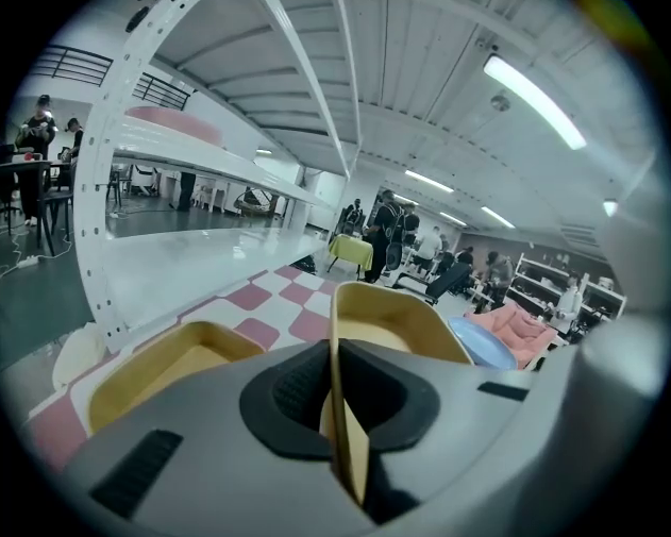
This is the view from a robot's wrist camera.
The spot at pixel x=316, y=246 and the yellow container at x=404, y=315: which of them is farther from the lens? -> The spot at pixel x=316, y=246
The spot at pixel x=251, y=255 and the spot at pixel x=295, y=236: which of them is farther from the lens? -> The spot at pixel x=295, y=236
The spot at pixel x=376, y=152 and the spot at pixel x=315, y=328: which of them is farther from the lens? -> The spot at pixel x=376, y=152
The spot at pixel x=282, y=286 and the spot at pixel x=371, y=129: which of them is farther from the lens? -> The spot at pixel x=371, y=129
